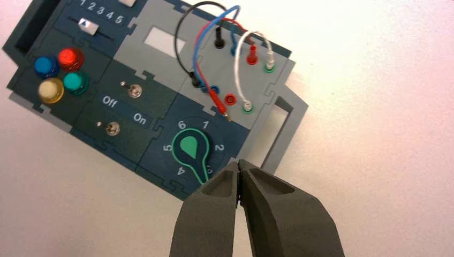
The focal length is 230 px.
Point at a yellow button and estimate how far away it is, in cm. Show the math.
Pixel: (51, 89)
Endpoints: (51, 78), (51, 103)
Size in the image = 103 - 78 = 25 px
True size ~ 3.1 cm
Depth = focal length * true size / size in the image = 230 * 3.1 / 25 = 28.5 cm
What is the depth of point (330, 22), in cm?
36.5
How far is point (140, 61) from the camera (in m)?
0.284
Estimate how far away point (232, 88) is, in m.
0.272
